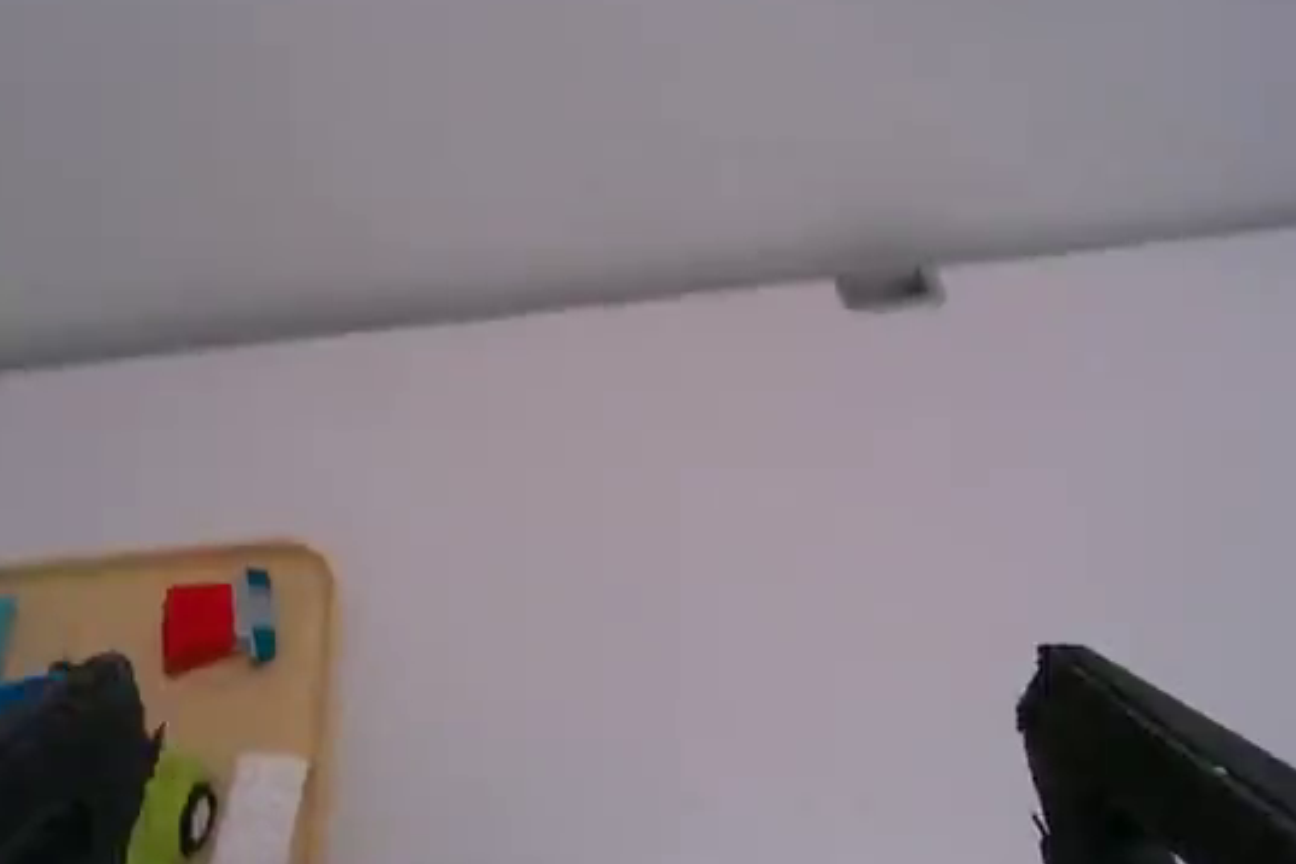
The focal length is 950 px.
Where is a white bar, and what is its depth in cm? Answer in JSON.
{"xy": [254, 841], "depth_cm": 39.5}
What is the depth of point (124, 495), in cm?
51.8
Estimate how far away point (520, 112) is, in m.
0.517
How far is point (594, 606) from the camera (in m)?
0.473
